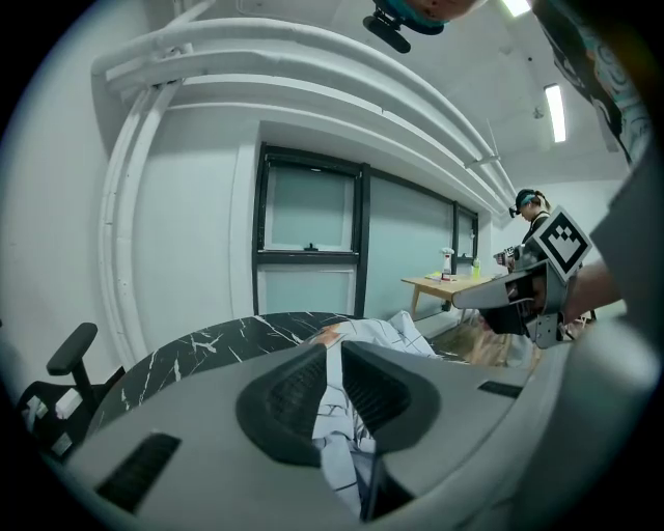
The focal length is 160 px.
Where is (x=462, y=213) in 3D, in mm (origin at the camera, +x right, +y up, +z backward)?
(2168, 814, -2065)

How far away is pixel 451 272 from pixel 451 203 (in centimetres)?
101.7

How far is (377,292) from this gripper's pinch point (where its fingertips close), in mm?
1526

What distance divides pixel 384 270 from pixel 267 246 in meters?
1.123

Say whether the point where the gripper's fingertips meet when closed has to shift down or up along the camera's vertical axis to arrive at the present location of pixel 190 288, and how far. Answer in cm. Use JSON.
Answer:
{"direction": "down", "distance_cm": 9.3}

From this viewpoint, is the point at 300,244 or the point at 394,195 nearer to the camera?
the point at 300,244

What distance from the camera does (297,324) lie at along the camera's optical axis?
51.1cm

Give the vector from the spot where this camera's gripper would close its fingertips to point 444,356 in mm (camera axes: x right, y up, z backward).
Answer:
(286, -188, -205)

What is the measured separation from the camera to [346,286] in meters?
1.417

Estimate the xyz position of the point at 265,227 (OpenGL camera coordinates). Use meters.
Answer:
(-0.494, 0.267, -1.130)

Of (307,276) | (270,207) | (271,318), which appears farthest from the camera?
(307,276)

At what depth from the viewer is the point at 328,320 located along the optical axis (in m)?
0.549

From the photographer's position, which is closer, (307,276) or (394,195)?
(307,276)

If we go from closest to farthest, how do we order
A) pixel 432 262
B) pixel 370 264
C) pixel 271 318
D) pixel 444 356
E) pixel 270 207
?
pixel 444 356 → pixel 271 318 → pixel 270 207 → pixel 370 264 → pixel 432 262

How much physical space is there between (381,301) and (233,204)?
5.002 feet

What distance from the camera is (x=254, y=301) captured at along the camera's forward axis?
109.5 centimetres

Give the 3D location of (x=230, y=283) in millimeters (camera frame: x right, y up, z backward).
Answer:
(-548, -117, -780)

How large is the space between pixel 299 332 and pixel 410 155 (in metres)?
1.603

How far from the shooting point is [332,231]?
133.3 cm

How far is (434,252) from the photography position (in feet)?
5.996

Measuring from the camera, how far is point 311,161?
3.645 ft

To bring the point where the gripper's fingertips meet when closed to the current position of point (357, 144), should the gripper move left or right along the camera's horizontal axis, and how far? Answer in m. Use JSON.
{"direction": "right", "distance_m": 0.196}

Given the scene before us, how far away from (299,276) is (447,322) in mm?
2042

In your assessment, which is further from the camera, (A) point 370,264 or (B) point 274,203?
(A) point 370,264

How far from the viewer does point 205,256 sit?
0.721 metres

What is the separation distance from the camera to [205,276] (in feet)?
2.390

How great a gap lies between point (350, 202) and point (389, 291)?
3.279 feet
